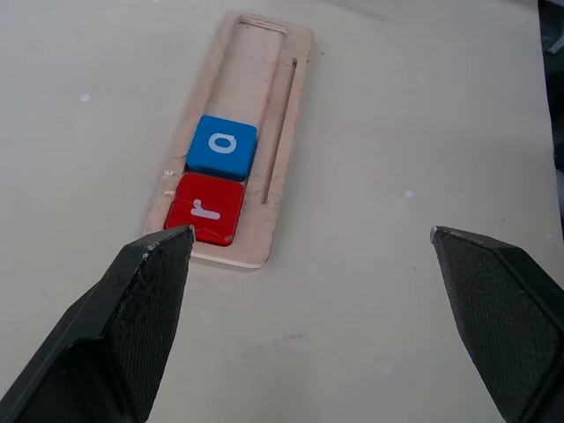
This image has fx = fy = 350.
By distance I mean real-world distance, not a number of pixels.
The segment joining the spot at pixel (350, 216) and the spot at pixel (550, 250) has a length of 11.0 centimetres.
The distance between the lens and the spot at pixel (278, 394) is 13.6 centimetres.
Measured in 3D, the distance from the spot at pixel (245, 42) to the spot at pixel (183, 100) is 5.8 centimetres.
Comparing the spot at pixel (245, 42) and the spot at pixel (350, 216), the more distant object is the spot at pixel (245, 42).
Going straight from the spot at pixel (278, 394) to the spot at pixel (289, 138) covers 12.0 centimetres.
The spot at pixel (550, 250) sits 18.3 centimetres from the camera.
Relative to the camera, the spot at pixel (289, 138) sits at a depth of 18.3 centimetres.
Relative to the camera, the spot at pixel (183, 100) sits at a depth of 19.2 centimetres.
